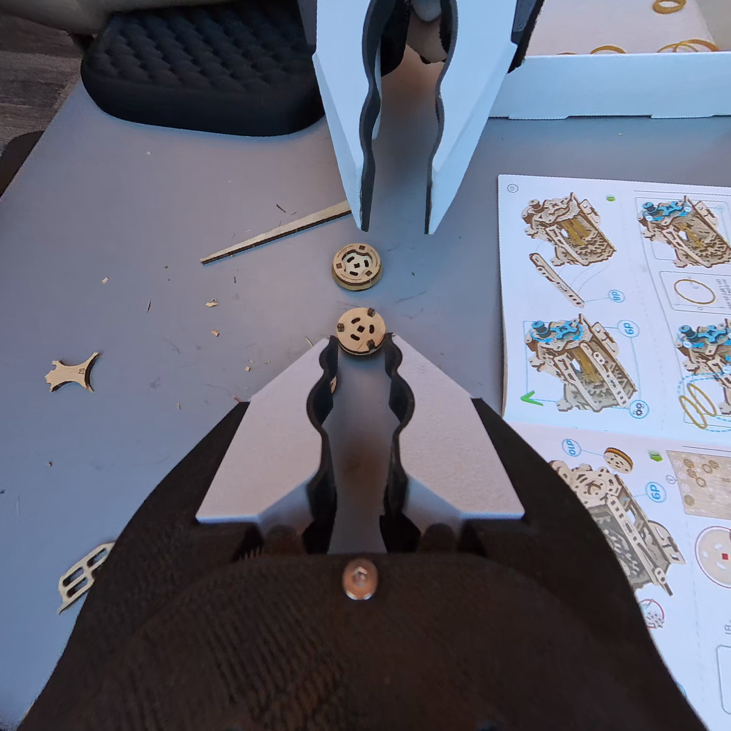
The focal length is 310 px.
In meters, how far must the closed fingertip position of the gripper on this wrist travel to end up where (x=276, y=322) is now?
0.051

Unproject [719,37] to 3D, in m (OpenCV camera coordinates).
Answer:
(0.248, -0.229, 0.215)

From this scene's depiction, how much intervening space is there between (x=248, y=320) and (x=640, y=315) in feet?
0.680

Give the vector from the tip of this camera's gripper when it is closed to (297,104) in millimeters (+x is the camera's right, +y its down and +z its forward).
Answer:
(-43, -157, 48)

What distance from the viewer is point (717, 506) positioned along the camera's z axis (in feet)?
0.427

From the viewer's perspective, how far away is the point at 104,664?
44mm

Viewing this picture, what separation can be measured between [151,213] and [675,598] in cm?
33.0

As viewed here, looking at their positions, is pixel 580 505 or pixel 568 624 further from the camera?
pixel 580 505

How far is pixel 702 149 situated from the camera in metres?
0.193

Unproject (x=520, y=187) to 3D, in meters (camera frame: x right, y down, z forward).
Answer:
(0.096, -0.110, 0.189)

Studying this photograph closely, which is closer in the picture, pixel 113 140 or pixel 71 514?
pixel 71 514

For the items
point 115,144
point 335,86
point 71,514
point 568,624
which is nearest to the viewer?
point 568,624

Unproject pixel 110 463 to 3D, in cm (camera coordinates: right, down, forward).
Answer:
(-12.5, 4.8, 15.0)

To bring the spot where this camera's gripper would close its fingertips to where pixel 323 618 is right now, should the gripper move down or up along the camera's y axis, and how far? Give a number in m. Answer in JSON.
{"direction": "down", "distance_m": 0.051}

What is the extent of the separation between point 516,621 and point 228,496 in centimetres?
5.7

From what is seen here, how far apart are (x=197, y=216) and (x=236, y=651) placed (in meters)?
0.220

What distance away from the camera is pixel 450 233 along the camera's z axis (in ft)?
0.599

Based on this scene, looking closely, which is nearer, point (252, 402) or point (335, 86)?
point (252, 402)

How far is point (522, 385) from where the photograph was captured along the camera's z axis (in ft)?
0.487

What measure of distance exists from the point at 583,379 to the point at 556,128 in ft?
0.572

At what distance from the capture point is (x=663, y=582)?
0.124m

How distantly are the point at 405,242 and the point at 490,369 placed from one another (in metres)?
0.089

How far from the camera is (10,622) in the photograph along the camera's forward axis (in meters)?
0.131

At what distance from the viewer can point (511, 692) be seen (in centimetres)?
3.9

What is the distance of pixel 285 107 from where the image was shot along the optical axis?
0.654 ft

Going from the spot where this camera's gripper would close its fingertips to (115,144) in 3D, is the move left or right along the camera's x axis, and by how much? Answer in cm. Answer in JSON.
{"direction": "left", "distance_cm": 17.3}

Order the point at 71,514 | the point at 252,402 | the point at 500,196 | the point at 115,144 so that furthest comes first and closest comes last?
the point at 115,144, the point at 500,196, the point at 71,514, the point at 252,402
